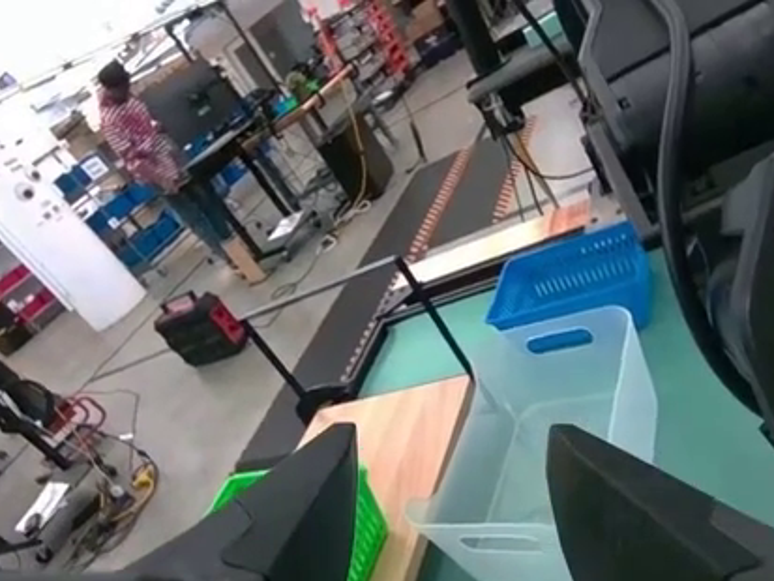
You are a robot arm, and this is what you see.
- the green basket located at x=370, y=533 side relative to gripper (left/right): left
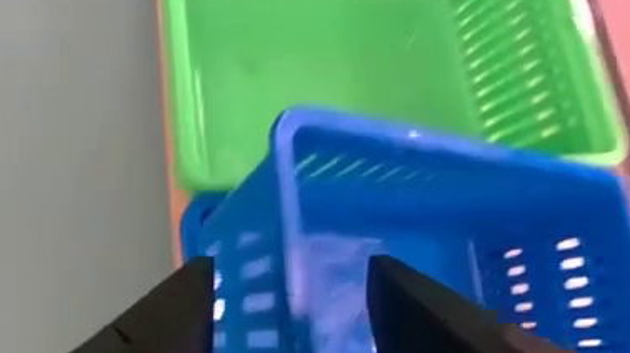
- the green basket located at x=377, y=5 side relative to gripper (left/right): right
